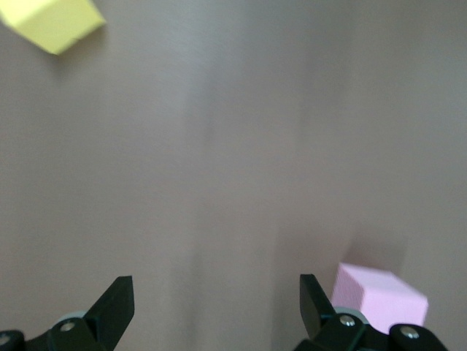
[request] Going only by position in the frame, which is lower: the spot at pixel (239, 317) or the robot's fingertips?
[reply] The spot at pixel (239, 317) is lower in the frame.
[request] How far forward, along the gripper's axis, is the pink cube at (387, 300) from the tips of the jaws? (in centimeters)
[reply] That'd be 8.2 centimeters.
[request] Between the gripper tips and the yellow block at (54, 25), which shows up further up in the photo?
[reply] In the photo, the yellow block at (54, 25) appears further up.
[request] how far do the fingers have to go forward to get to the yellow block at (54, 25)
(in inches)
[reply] 4.3 inches ahead.
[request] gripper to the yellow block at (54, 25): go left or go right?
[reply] Left.
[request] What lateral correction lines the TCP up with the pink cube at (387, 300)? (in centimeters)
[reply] Approximately 14.9 centimeters to the right.
